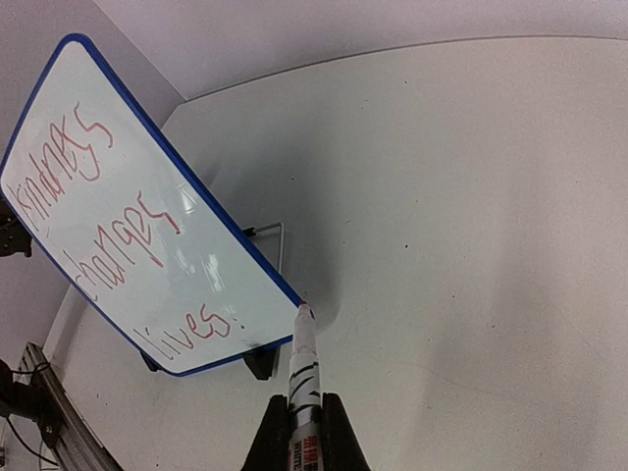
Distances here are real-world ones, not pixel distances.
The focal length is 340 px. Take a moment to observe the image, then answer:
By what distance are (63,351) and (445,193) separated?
0.692 m

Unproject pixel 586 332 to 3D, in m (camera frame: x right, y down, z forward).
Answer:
(0.209, 0.071, 0.185)

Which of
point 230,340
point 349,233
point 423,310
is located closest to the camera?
point 423,310

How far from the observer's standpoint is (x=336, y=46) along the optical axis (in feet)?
1.826

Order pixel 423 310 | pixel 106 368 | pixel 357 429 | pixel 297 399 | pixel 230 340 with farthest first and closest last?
pixel 106 368, pixel 230 340, pixel 423 310, pixel 357 429, pixel 297 399

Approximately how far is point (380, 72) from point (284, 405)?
491mm

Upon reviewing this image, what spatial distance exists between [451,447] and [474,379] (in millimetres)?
54

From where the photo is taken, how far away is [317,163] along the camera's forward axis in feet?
1.367

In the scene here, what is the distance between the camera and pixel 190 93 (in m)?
0.833

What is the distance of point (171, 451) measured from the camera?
300 millimetres

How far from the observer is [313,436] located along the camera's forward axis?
2.89 inches

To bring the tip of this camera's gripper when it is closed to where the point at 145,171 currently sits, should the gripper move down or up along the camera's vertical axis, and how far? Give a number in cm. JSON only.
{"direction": "up", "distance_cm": 9.8}

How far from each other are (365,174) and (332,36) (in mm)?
339

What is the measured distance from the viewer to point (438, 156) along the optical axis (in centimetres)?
33.3

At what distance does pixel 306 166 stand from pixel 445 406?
316 mm

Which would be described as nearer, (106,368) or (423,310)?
(423,310)

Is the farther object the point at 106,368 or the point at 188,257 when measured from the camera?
the point at 106,368

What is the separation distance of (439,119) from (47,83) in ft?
1.299

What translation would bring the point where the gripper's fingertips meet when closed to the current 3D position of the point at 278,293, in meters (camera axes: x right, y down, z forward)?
(-0.024, -0.008, 0.158)

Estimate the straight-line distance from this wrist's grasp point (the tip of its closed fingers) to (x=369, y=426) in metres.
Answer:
0.176

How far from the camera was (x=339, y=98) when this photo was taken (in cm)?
46.9

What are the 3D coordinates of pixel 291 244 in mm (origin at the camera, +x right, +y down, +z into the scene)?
(-16, 8, 367)

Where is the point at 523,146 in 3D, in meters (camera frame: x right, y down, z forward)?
(0.220, -0.092, 0.286)

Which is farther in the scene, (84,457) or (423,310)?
(84,457)

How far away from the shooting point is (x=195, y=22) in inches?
23.48

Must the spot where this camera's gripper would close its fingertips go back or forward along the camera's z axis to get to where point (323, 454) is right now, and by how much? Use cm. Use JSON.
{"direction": "back", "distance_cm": 2.6}

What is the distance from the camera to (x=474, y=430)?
0.195 m
